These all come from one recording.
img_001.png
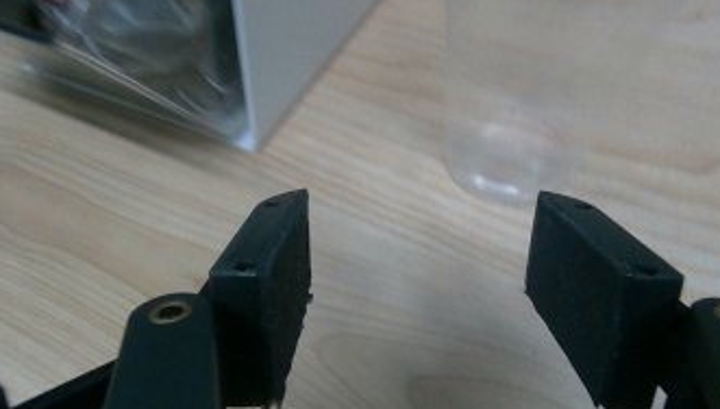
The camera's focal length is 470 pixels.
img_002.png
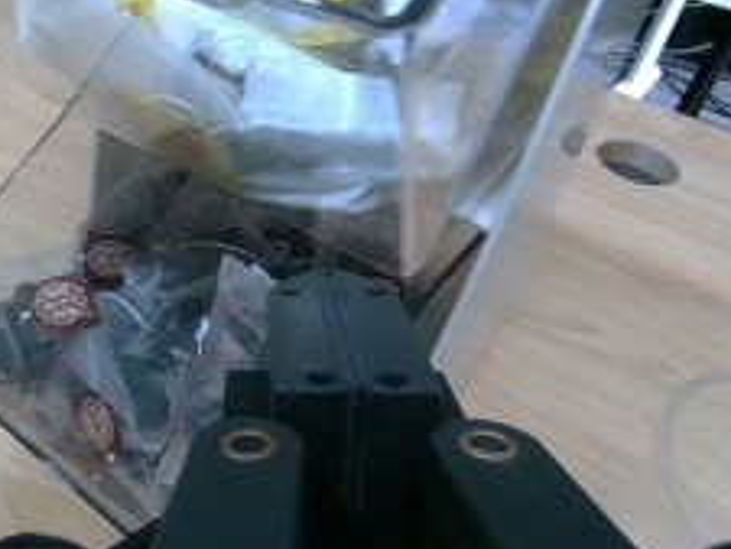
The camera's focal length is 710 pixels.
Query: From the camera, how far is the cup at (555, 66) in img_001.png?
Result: 122 mm.
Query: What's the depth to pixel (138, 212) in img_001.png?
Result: 177 mm.
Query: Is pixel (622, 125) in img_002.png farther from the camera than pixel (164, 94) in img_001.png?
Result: Yes.
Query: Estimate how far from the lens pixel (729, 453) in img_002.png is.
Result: 307 mm.
